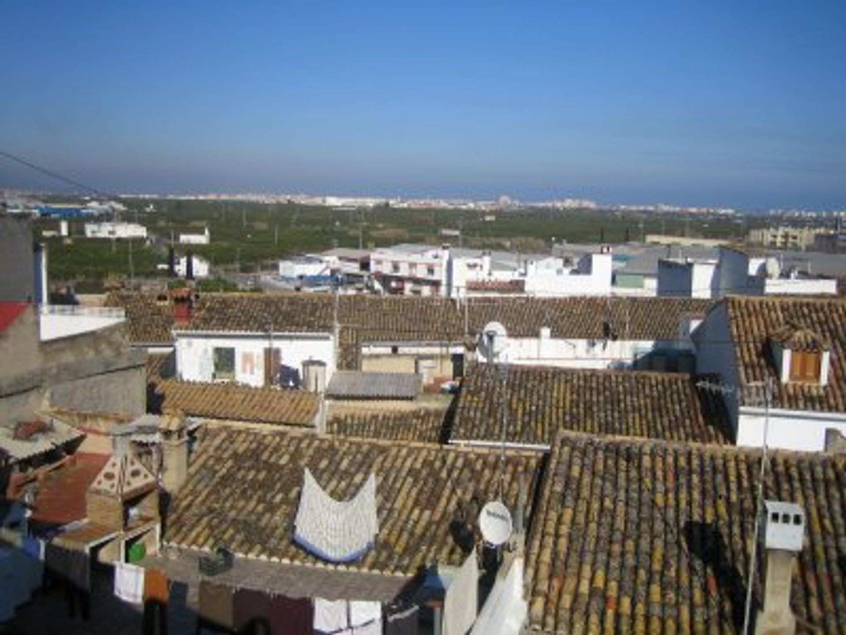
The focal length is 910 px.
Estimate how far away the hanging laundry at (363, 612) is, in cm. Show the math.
Endpoints: (348, 613), (381, 613)
Physical size ≈ 31.9 cm
Size in the image = 381 − 348 = 33 px
Distance from the camera = focal length × physical size ÷ size in the image = 910 × 31.9 ÷ 33 = 879.7 cm
